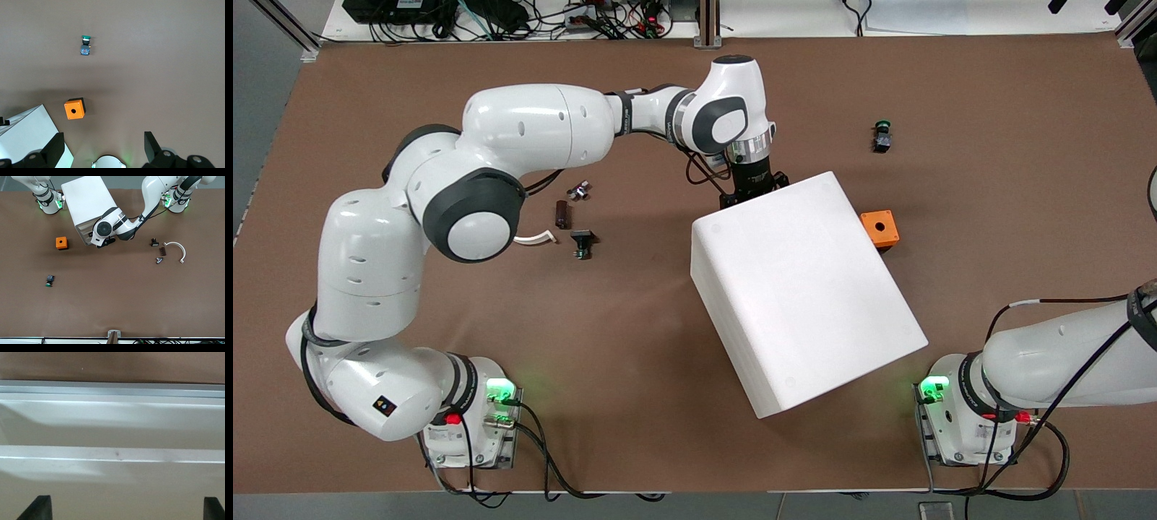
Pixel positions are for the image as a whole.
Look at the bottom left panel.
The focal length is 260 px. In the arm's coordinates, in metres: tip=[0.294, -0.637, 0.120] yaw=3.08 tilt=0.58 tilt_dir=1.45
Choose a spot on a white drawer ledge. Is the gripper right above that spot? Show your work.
White drawer ledge: pixel (108, 454)
Going straight down, the gripper lands at: (131, 470)
Gap right in the picture ≈ -0.016 m
Gap up in the picture ≈ 0.011 m
Picture right, in the arm's axes = (cos(yaw), sin(yaw)) = (cos(3.08), sin(3.08)) = (-0.998, 0.062)
Picture up, in the arm's axes = (-sin(yaw), cos(yaw)) = (-0.062, -0.998)
Move = gap right × picture right + gap up × picture up = -0.016 × (-0.998, 0.062) + 0.011 × (-0.062, -0.998) = (0.015, -0.012) m
Target = tip + move = (0.294, -0.637) + (0.015, -0.012) = (0.309, -0.649) m
Length of the move = √(0.015² + (-0.012)²) = 0.019 m
Lined up (within 0.02 m)? 0.019 < 0.02, so yes
